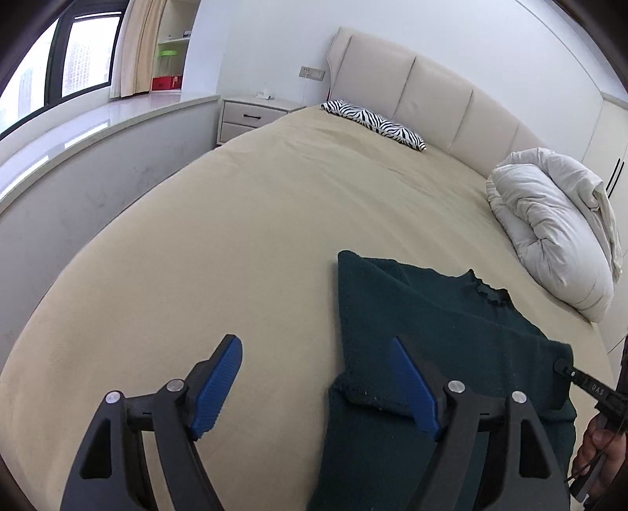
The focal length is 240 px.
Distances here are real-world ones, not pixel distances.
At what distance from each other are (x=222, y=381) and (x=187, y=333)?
0.289 ft

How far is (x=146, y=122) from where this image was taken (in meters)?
0.785

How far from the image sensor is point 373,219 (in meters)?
0.341

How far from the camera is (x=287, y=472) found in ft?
0.353

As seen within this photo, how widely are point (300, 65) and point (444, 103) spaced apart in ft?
3.527

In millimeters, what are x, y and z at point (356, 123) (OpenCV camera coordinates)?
(206, -720, 1003)

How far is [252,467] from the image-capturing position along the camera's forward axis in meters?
0.104

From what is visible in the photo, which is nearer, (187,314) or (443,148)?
(187,314)

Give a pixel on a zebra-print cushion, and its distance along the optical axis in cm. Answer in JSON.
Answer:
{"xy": [373, 124], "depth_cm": 100.5}

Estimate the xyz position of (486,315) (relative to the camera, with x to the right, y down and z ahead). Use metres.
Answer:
(0.230, 0.059, 0.259)

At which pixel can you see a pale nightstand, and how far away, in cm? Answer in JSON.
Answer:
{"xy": [251, 116], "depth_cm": 128.1}

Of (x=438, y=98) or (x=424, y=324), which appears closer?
(x=424, y=324)

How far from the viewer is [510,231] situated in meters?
0.586

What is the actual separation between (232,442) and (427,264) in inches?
11.75

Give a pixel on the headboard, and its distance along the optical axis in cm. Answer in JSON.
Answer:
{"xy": [432, 94], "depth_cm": 105.4}

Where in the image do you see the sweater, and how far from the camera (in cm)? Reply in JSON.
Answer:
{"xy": [451, 326], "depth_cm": 22.6}

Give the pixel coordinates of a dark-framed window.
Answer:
(59,59)

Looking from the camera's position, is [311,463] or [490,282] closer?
[311,463]

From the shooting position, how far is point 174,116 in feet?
3.141

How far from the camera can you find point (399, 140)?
102.0 centimetres

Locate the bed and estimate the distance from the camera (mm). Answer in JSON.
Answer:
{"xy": [236, 236], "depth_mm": 238}

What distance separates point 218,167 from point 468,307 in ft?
1.358

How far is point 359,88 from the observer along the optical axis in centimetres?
118.6
